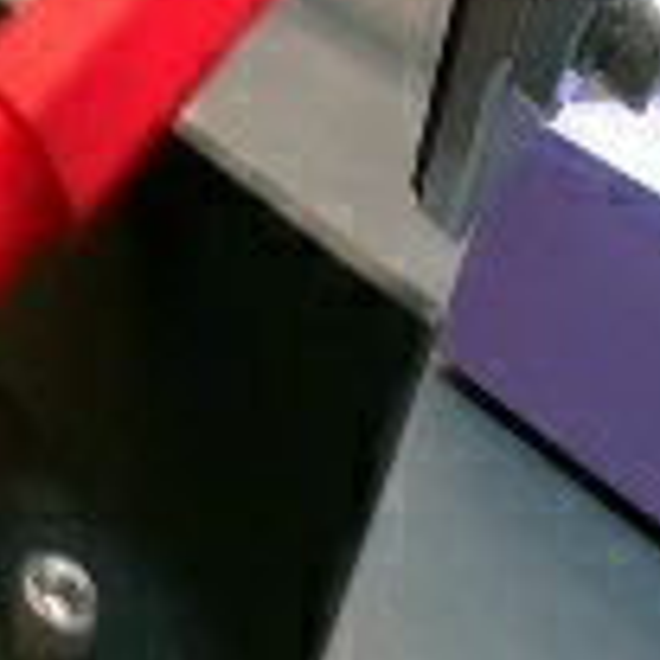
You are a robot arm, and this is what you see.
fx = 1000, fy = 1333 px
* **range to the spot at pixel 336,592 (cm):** 13.1
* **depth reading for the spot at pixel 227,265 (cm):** 13.1
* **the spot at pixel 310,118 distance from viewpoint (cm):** 39.5
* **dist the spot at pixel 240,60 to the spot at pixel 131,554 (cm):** 29.8
